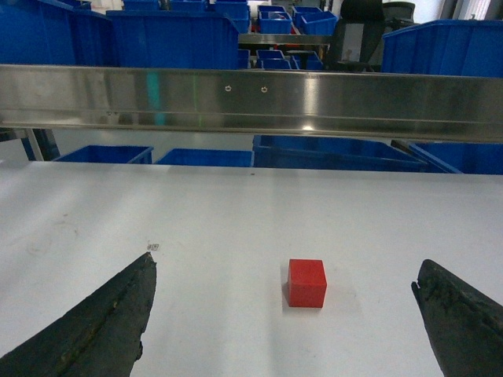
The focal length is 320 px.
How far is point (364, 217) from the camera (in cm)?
48.2
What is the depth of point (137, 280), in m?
0.09
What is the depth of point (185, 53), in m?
0.96
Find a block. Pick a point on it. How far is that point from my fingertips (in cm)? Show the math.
Where the fingertips would meet: at (285, 266), depth: about 10.1 cm
Block: at (307, 282), depth: about 31.3 cm
Ahead = object depth - fingertip depth = 31.3 - 10.1 = 21.2 cm
Right of the fingertips: about 4.1 cm
Down from the fingertips: about 6.4 cm
Total distance = sqrt(ahead^2 + right^2 + down^2) = sqrt(21.2^2 + 4.1^2 + 6.4^2) = 22.5 cm
